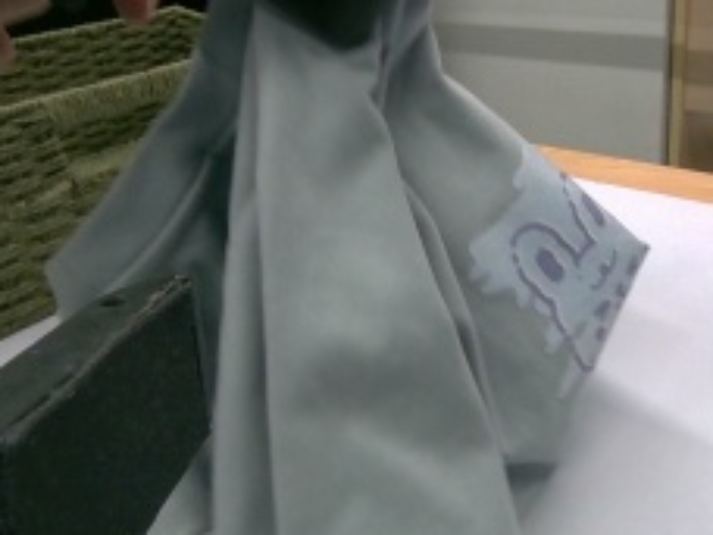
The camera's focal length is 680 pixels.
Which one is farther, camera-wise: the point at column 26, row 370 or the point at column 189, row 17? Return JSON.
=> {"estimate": "point at column 189, row 17"}
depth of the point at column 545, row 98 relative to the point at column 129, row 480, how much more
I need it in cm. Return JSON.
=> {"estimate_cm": 157.2}
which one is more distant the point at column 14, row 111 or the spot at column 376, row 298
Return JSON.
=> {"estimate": "point at column 14, row 111"}
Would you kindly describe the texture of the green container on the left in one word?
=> Woven
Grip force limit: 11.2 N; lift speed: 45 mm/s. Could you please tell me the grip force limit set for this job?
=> The grip force limit is 11.2 N.
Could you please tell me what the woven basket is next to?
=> The woven basket is next to the grey cloth.
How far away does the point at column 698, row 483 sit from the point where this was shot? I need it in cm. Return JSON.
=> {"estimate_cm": 23.1}
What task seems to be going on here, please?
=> A piece of grey fabric seems to be being held up and handled, perhaps to fold or move it.
